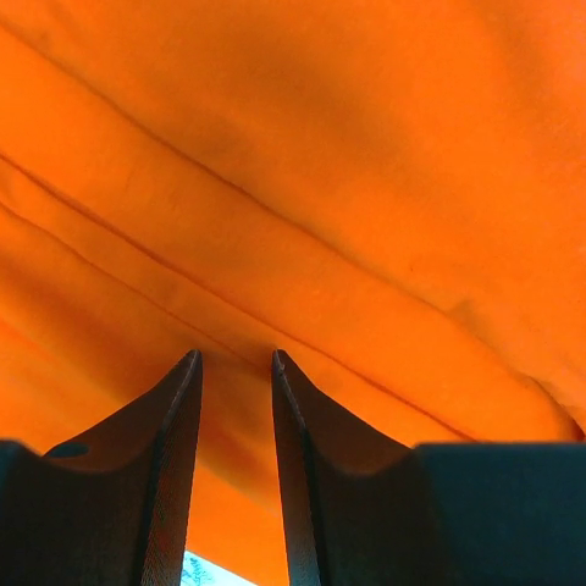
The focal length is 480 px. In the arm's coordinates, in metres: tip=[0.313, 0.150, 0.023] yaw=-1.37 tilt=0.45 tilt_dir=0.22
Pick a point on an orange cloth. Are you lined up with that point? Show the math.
Orange cloth: pixel (374, 188)
Spot straight below the gripper: (235, 347)
Gap right in the image ≈ 0.039 m
Gap up in the image ≈ 0.052 m
Image right, in the arm's axes = (cos(yaw), sin(yaw)) = (cos(-1.37), sin(-1.37)) = (0.199, -0.980)
Image up, in the arm's axes = (-sin(yaw), cos(yaw)) = (0.980, 0.199)
Move = gap right × image right + gap up × image up = 0.039 × (0.199, -0.980) + 0.052 × (0.980, 0.199) = (0.059, -0.028) m
New position = tip + move = (0.313, 0.150) + (0.059, -0.028) = (0.372, 0.122) m
Length of the move = √(0.059² + (-0.028)²) = 0.065 m
Lined up (within 0.02 m)? 0.065 ≥ 0.02, so no
